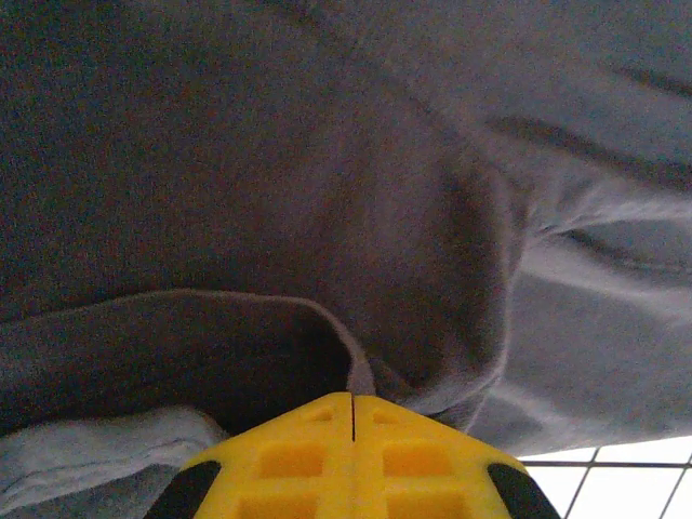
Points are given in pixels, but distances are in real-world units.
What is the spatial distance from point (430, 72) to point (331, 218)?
0.184 feet

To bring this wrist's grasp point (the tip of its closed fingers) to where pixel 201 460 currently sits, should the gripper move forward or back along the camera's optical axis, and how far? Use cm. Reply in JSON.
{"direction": "back", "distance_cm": 2.9}

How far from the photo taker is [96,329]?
113 mm

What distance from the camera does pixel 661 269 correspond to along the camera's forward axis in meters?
0.188

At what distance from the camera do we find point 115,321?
0.376 ft

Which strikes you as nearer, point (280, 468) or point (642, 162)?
point (280, 468)

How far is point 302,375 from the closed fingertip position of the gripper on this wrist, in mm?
41

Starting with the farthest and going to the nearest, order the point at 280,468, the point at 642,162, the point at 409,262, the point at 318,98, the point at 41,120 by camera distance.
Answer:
the point at 642,162, the point at 409,262, the point at 318,98, the point at 41,120, the point at 280,468

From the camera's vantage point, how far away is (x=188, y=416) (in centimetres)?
11.7

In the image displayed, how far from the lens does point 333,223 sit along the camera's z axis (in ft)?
0.437

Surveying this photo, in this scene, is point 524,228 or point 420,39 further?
point 524,228

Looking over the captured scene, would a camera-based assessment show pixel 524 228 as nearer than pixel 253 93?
No

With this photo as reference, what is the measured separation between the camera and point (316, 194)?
5.09 inches

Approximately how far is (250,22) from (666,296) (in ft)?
0.686

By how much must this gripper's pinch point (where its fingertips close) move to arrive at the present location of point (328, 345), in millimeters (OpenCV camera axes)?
(-6, -8, 40)

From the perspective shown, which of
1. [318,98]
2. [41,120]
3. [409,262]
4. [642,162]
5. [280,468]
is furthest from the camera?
[642,162]

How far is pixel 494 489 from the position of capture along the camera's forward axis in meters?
0.058

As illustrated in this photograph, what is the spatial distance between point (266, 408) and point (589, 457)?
0.645 feet

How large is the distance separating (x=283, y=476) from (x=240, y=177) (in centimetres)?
7.9

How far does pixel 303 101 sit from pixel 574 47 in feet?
0.337

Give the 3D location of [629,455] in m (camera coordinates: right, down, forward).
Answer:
(0.165, 0.112, 0.245)

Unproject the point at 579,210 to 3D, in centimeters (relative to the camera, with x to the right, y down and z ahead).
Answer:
(8.8, -1.9, 15.9)

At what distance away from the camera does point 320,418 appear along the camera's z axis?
0.081 m

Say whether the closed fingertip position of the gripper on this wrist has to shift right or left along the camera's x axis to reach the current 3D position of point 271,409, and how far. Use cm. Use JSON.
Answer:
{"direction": "left", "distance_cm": 2.3}

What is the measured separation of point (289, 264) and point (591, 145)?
0.125 meters

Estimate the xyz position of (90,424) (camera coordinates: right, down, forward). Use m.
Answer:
(-0.068, 0.043, 0.113)

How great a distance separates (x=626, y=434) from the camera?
219 mm
